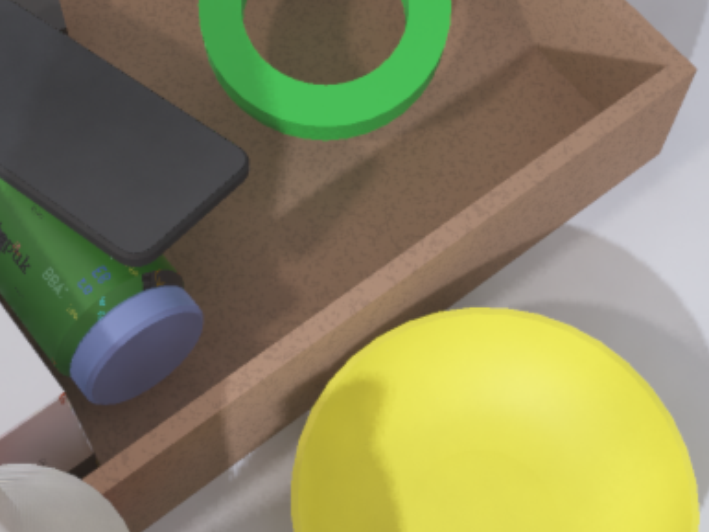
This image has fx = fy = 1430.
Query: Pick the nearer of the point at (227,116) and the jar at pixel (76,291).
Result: That would be the jar at pixel (76,291).
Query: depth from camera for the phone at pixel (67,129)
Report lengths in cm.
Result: That's 59.8 cm.
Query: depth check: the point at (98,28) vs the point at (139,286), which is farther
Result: The point at (98,28) is farther.
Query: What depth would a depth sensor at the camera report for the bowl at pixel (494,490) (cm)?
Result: Roughly 60.9 cm from the viewpoint.
